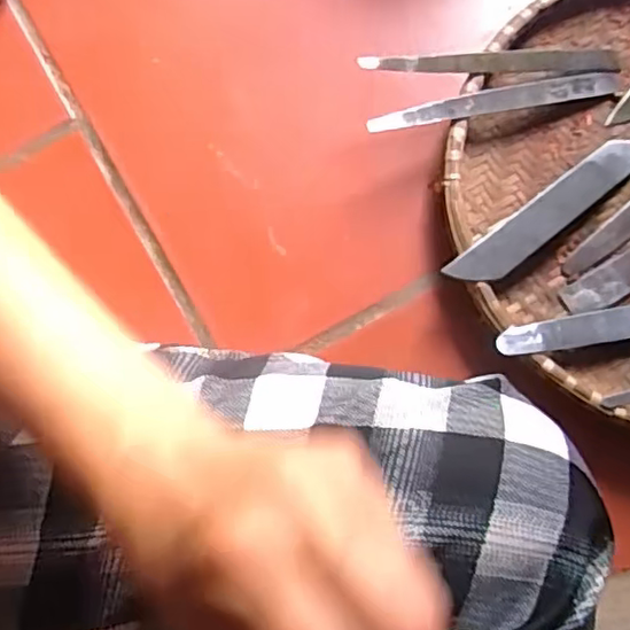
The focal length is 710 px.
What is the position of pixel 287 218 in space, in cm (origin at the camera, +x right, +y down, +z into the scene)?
(-1.8, -6.6, 49.4)

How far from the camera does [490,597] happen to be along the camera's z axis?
0.979 ft

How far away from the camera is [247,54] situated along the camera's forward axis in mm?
523

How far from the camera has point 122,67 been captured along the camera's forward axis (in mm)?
520

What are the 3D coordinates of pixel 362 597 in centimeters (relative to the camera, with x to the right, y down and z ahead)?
(1.1, 6.7, 16.6)

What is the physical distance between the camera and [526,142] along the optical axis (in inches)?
19.73

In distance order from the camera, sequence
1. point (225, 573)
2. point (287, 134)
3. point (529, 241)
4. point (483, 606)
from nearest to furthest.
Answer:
point (225, 573), point (483, 606), point (529, 241), point (287, 134)

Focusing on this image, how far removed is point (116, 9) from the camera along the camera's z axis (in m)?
0.53

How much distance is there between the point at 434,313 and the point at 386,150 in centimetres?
12.2

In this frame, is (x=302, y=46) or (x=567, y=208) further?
(x=302, y=46)

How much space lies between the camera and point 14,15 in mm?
531

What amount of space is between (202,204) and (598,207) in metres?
0.27

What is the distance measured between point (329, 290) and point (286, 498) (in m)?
0.31

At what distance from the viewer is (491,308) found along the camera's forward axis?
447mm

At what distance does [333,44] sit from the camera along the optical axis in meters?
0.53

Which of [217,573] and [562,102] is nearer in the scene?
[217,573]

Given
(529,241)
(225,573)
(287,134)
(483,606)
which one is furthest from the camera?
(287,134)

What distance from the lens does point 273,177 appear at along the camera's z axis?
0.50 m

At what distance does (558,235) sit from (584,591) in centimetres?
25.4

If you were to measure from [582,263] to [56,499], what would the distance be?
356 millimetres

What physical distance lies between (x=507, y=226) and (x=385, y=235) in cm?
8.2

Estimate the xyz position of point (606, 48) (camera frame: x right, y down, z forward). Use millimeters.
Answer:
(210, -191, 516)
